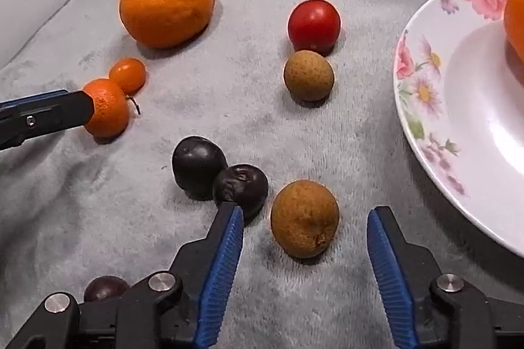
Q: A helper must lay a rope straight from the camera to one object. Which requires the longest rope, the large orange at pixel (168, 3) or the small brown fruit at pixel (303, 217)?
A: the large orange
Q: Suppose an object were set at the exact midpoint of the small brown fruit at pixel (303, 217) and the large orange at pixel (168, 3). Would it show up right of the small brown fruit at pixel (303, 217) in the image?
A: no
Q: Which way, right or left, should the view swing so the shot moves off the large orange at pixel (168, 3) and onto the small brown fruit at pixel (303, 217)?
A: right
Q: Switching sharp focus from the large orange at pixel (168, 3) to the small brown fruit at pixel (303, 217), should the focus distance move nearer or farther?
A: nearer
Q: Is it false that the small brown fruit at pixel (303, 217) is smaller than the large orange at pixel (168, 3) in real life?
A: no
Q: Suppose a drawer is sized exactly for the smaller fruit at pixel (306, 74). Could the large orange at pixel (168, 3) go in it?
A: no
